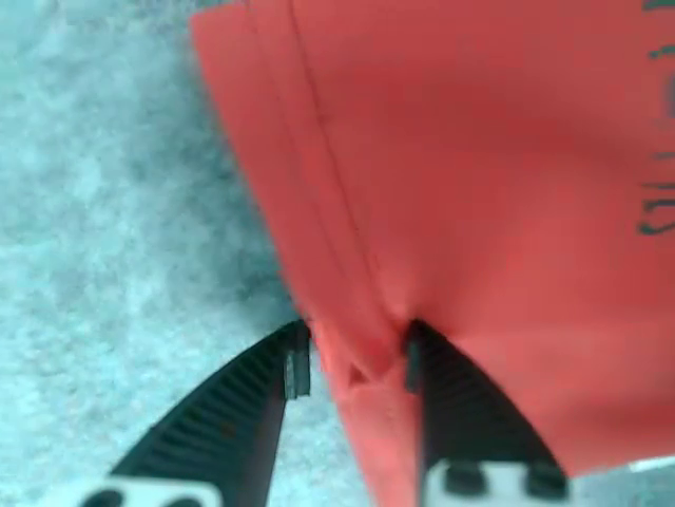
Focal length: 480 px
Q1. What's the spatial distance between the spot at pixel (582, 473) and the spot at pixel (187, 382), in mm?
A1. approximately 123 mm

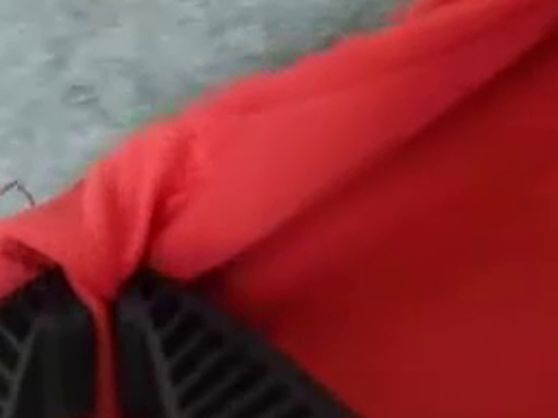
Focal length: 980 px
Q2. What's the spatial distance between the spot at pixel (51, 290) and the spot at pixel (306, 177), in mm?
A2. approximately 39 mm

